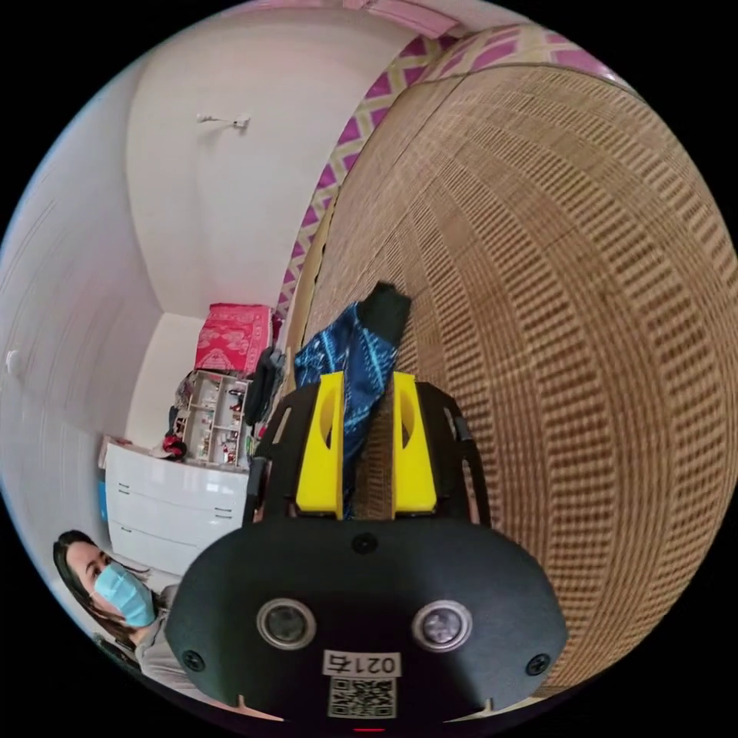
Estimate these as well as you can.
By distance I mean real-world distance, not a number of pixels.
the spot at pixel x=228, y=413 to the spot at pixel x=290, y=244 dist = 2.4 m
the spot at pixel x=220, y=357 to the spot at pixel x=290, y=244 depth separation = 0.7 m
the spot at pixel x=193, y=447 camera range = 2.4 m
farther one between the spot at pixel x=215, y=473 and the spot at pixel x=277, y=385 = the spot at pixel x=215, y=473
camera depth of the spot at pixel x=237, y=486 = 2.1 m
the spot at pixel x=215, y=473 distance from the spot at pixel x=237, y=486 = 0.3 m
